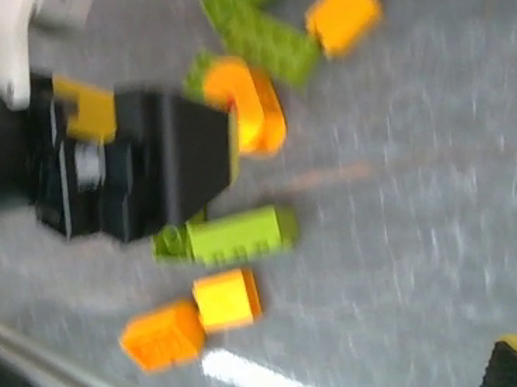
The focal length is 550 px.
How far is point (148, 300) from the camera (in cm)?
41.4
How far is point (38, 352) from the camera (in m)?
0.466
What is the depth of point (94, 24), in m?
0.481
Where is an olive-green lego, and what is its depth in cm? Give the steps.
Position in the image: (242, 237)
Opposite edges: (191, 248), (296, 224)
Size in pixels = sqrt((296 - 191)^2 + (248 - 224)^2) = 108 px
Actual size: about 7.1 cm
Depth = focal length * actual size / size in pixels = 550 * 7.1 / 108 = 36.2 cm
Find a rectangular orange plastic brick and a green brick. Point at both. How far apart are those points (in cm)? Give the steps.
Rectangular orange plastic brick: at (165, 338), depth: about 36.9 cm
Green brick: at (264, 41), depth: about 36.9 cm
Gap in the image plane: about 21.1 cm
Depth gap = 36.9 - 36.9 = 0.0 cm
Distance = sqrt(gap in the image plane^2 + depth gap^2) = sqrt(21.1^2 + 0.0^2) = 21.1 cm
